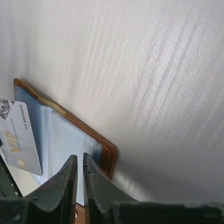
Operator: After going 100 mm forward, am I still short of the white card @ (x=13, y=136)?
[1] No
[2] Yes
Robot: [1] No
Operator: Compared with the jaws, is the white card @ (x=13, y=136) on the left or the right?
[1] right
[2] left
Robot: [2] left
